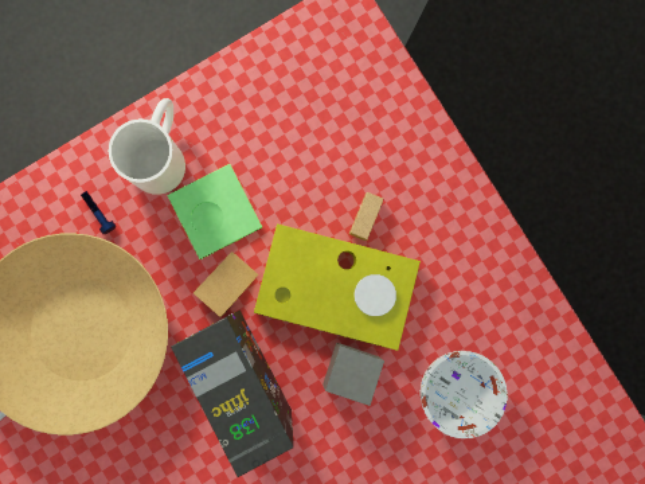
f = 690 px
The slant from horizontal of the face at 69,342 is 0°.
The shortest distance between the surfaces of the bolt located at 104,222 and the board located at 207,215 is 2.7 inches.
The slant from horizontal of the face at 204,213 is 1°.
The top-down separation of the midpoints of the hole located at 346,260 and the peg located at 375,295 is 2.0 inches.
